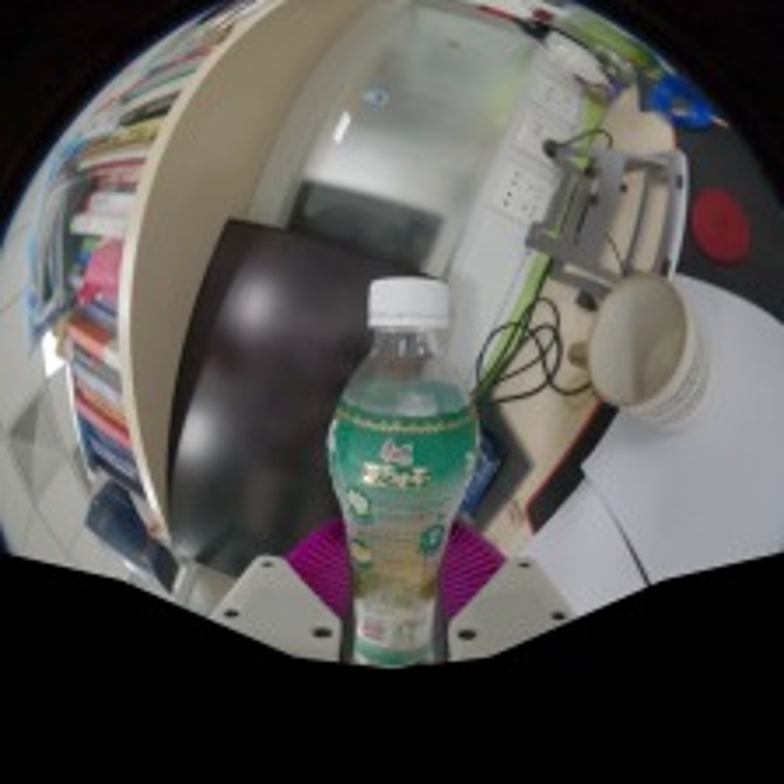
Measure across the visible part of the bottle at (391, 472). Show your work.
True size ≈ 4.9 cm
Opposite edges: (330, 472), (470, 472)
Size in pixels = 470 - 330 = 140 px
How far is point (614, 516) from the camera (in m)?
0.19
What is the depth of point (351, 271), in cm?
35.7
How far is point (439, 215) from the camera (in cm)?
39.6
